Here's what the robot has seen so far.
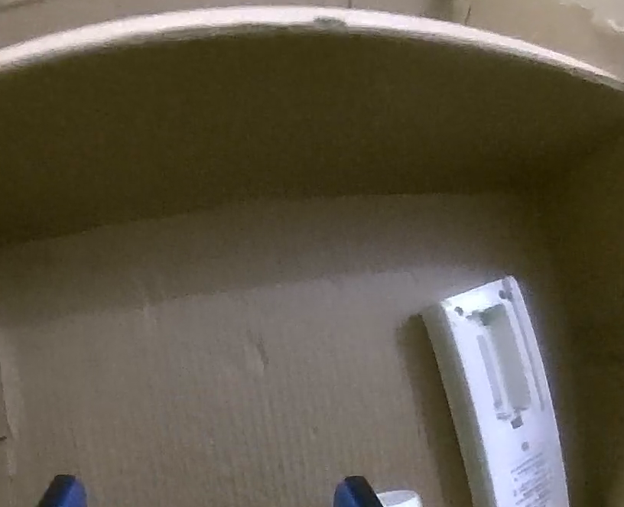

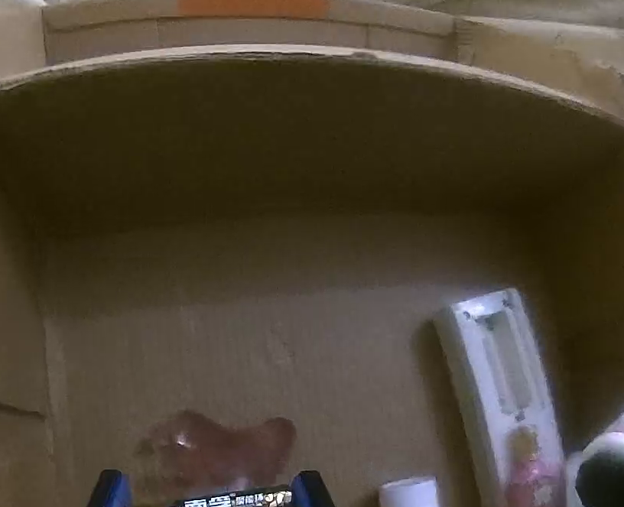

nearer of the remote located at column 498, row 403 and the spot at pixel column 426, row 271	The remote located at column 498, row 403.
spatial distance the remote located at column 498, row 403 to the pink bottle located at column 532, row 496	1.8 in.
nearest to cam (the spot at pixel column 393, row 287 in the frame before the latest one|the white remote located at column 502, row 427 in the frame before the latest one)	The white remote located at column 502, row 427 in the frame before the latest one.
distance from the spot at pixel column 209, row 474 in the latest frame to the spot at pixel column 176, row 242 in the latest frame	4.1 in.
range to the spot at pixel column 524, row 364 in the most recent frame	8.2 in.
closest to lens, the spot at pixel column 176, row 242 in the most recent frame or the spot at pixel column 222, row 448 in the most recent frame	The spot at pixel column 222, row 448 in the most recent frame.
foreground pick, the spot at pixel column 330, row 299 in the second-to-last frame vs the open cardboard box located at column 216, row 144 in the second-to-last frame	The open cardboard box located at column 216, row 144 in the second-to-last frame.
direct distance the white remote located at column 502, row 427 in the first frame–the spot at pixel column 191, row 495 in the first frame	5.1 in.
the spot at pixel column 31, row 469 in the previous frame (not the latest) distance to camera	5.7 in.
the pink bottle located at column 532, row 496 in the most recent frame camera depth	6.6 in.
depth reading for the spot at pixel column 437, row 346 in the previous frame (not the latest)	7.6 in.
